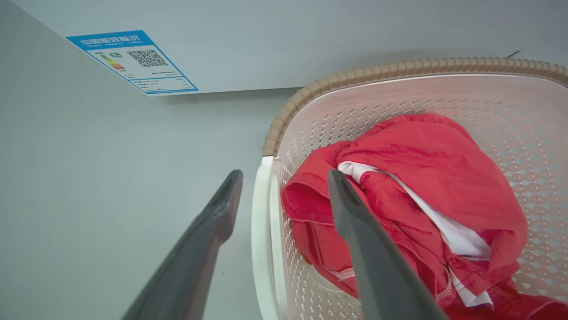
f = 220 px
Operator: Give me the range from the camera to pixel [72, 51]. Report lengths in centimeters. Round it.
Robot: Estimated at 33 cm.
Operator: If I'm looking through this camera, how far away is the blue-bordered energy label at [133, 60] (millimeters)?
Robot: I'd say 216 mm.
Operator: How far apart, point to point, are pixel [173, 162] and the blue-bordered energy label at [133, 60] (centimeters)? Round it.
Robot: They're about 14 cm apart.
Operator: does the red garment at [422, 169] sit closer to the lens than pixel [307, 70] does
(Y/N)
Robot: Y.
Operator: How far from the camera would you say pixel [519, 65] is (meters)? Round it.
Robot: 0.15 m from the camera.
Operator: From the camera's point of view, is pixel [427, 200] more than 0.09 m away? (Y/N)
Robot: Y.
